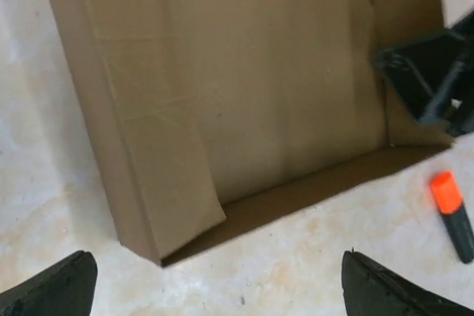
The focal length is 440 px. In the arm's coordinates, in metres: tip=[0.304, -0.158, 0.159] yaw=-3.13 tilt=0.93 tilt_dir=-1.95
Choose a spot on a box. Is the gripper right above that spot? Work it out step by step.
Box: pixel (246, 118)
Spot straight below the gripper: (116, 231)
Offset right in the image ≈ 0.097 m
Offset up in the image ≈ 0.078 m
Image right, in the arm's axes = (cos(yaw), sin(yaw)) = (cos(-3.13), sin(-3.13)) = (-1.000, -0.012)
Image up, in the arm's axes = (-sin(yaw), cos(yaw)) = (0.012, -1.000)
Move = offset right × image right + offset up × image up = 0.097 × (-1.000, -0.012) + 0.078 × (0.012, -1.000) = (-0.096, -0.079) m
Goal = tip + move = (0.304, -0.158) + (-0.096, -0.079) = (0.208, -0.237) m
Length of the move = √((-0.096)² + (-0.079)²) = 0.124 m
Lined up (within 0.02 m)? 0.124 ≥ 0.02, so no
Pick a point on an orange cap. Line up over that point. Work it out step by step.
Orange cap: pixel (443, 186)
Spot straight below the gripper: (116, 231)
Offset right in the image ≈ 0.317 m
Offset up in the image ≈ 0.030 m
Image right, in the arm's axes = (cos(yaw), sin(yaw)) = (cos(-3.13), sin(-3.13)) = (-1.000, -0.012)
Image up, in the arm's axes = (-sin(yaw), cos(yaw)) = (0.012, -1.000)
Move = offset right × image right + offset up × image up = 0.317 × (-1.000, -0.012) + 0.030 × (0.012, -1.000) = (-0.317, -0.034) m
Goal = tip + move = (0.304, -0.158) + (-0.317, -0.034) = (-0.013, -0.192) m
Length of the move = √((-0.317)² + (-0.034)²) = 0.319 m
Lined up before the move (within 0.02 m)? 0.319 ≥ 0.02, so no
